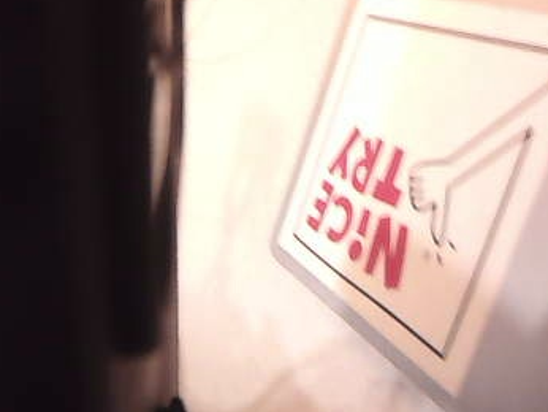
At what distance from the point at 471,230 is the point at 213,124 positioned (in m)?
0.197

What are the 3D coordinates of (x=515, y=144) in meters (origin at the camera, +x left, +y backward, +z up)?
(-0.057, -0.178, 0.015)

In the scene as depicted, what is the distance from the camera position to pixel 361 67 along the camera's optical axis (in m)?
0.232

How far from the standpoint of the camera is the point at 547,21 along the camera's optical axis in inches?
6.87

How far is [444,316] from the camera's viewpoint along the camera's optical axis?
18.9cm

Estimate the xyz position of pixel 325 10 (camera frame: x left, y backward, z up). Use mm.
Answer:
(-21, -290, 79)

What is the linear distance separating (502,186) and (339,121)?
0.071 m

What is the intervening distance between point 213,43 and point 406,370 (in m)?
0.228

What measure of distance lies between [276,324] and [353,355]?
0.047m

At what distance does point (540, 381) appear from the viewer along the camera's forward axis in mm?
164

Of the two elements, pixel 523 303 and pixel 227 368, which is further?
pixel 227 368

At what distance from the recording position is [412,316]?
198mm

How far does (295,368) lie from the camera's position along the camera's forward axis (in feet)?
0.887

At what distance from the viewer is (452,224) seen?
19.1 centimetres

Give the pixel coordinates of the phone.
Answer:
(0, 154)

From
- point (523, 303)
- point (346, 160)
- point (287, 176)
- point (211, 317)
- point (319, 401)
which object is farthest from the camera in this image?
point (211, 317)

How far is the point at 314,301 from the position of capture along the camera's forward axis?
0.875ft

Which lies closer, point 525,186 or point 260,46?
point 525,186
